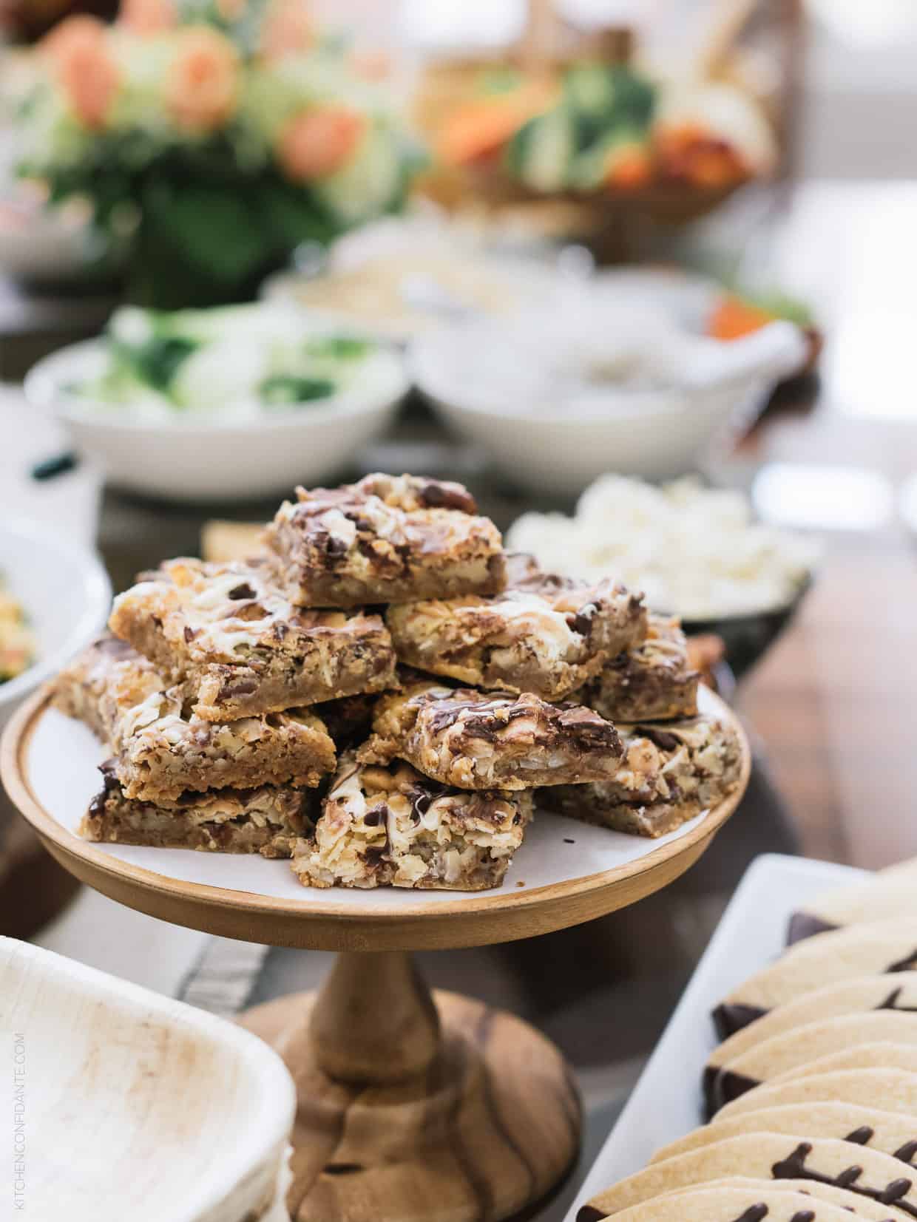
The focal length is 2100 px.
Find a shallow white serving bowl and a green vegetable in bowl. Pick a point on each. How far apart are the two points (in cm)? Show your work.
Shallow white serving bowl: at (611, 429), depth ≈ 125.6 cm
Green vegetable in bowl: at (222, 362), depth ≈ 129.7 cm
Offset across the image ≈ 24.1 cm
Depth offset = 129.7 - 125.6 = 4.1 cm
Distance = √(offset across the image² + depth offset²) = √(24.1² + 4.1²) = 24.4 cm
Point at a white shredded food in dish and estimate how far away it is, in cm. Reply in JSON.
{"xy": [673, 546], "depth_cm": 111.6}
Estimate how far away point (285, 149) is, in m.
1.53
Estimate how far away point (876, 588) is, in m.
1.30
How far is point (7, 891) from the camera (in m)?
1.00
